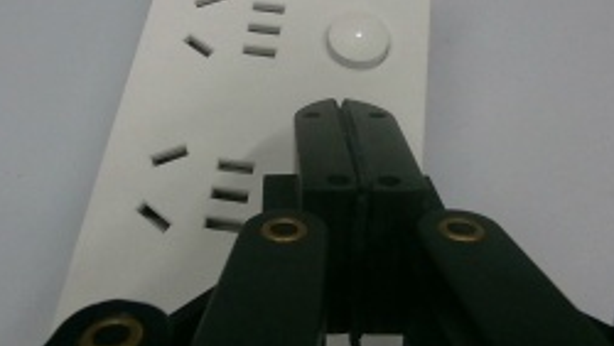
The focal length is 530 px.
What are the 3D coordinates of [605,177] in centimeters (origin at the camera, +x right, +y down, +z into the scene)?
(8.2, 0.1, 14.7)

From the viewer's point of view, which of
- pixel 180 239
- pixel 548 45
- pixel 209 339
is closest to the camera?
pixel 209 339

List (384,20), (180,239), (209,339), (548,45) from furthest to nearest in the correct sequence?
(548,45)
(384,20)
(180,239)
(209,339)

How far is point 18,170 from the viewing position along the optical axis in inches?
5.60

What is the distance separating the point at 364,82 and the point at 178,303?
63 millimetres

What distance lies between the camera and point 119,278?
0.104 metres

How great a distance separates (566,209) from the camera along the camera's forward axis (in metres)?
0.143

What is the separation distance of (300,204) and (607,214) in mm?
101

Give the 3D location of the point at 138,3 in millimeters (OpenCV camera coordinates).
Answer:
(-53, -53, 166)

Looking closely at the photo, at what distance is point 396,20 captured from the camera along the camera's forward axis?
0.130 m

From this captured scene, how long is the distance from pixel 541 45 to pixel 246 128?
0.336 ft

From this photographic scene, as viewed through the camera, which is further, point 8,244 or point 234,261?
point 8,244

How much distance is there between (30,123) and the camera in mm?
148

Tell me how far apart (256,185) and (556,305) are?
0.212ft

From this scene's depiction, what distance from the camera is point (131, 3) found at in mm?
166

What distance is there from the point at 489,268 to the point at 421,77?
0.065 metres

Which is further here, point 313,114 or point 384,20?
point 384,20

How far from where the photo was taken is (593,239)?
0.459 ft

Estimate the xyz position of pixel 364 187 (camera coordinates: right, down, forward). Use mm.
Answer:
(9, 2, 81)

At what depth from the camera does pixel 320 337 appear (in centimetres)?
6.3

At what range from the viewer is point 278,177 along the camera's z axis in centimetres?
9.5

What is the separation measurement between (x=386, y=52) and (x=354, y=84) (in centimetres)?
1.2

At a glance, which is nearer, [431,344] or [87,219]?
[431,344]
